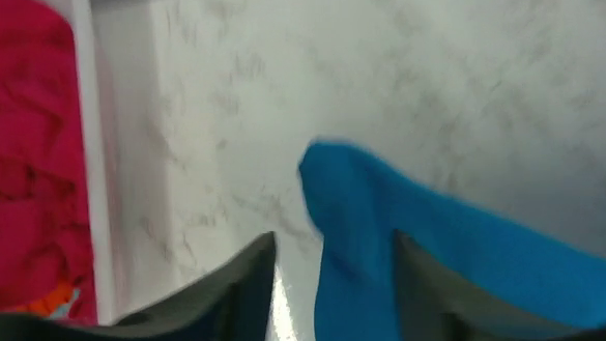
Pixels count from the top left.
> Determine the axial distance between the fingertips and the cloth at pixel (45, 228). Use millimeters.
92 mm
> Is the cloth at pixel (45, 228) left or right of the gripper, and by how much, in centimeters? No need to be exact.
left by 22 cm
